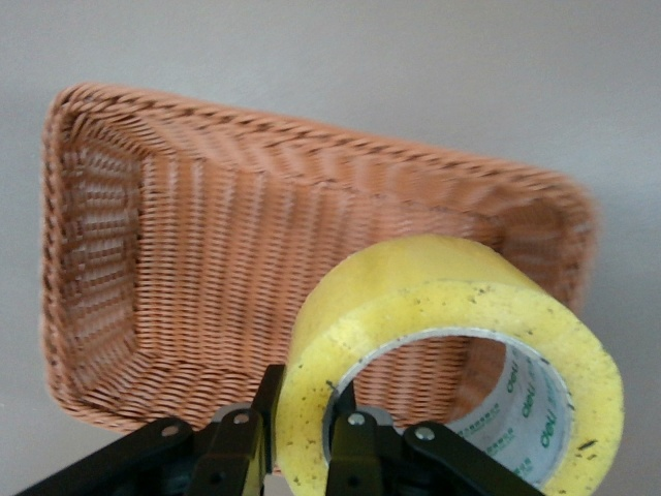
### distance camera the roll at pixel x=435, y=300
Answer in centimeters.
11.0 centimeters

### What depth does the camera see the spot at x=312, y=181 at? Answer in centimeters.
29.3 centimeters

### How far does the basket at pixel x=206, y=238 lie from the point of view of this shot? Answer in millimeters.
318 millimeters

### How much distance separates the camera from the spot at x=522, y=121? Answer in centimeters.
27.6 centimeters

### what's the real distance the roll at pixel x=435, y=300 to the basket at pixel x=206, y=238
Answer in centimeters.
24.6 centimeters

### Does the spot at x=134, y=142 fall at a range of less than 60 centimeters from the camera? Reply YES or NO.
YES

